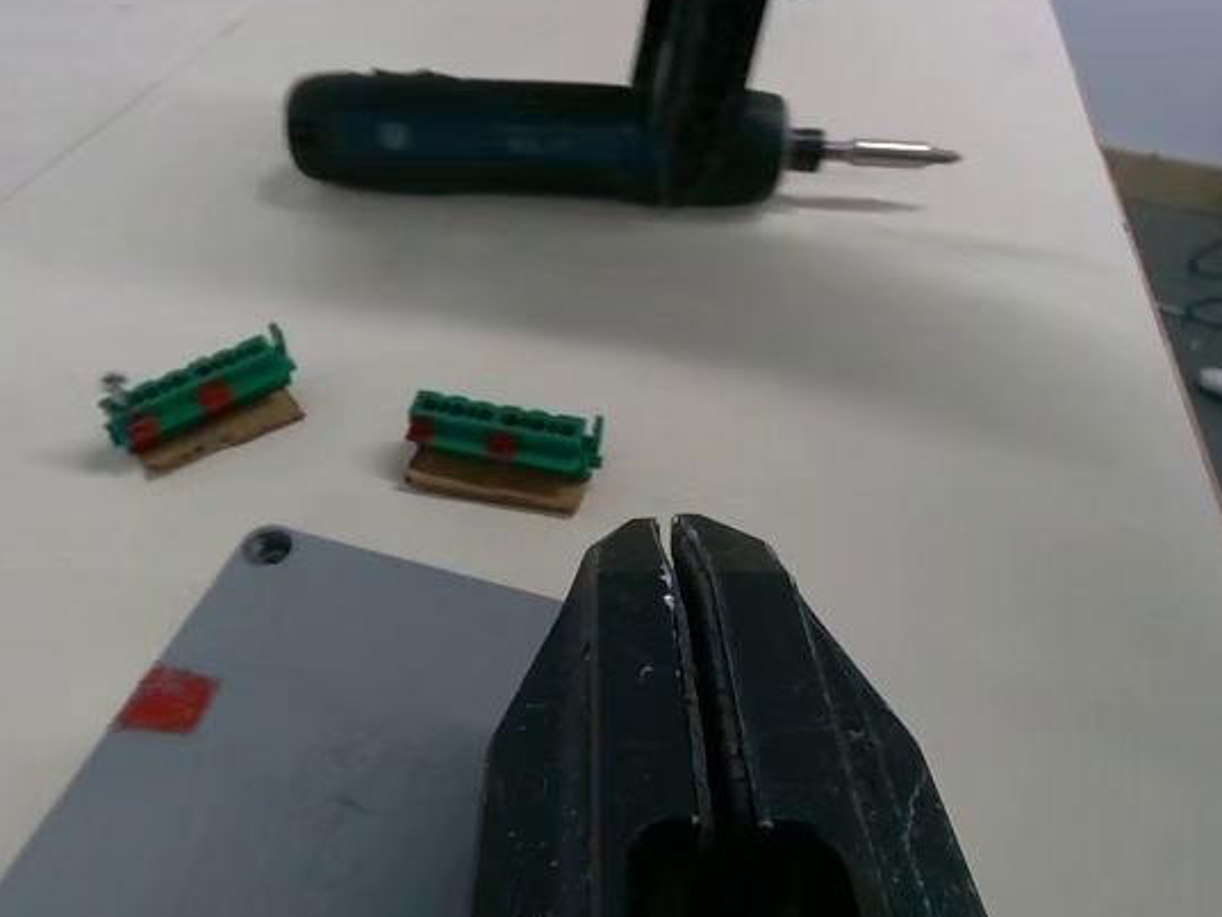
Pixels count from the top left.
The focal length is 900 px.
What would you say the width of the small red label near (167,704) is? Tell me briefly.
I'd estimate 0.011 meters.

